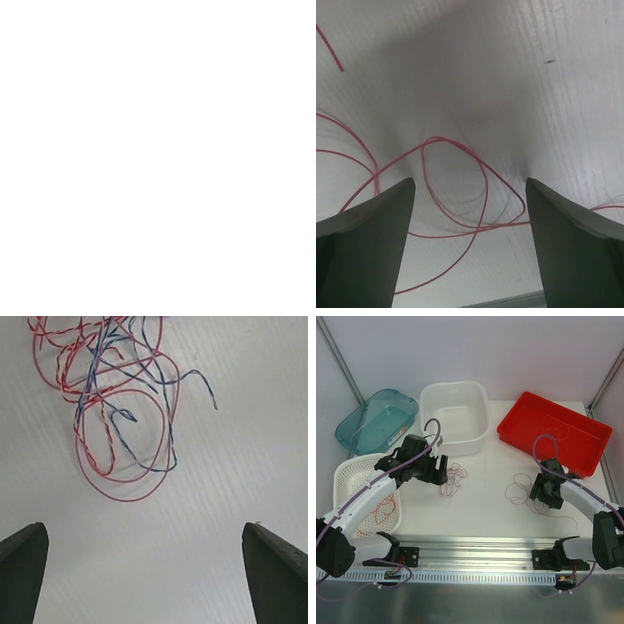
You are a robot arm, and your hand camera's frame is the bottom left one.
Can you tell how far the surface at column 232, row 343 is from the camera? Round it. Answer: 28 cm
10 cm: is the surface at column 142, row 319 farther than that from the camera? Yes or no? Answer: Yes
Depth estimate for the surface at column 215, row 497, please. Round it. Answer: 30 cm
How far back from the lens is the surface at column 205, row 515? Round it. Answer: 30 cm
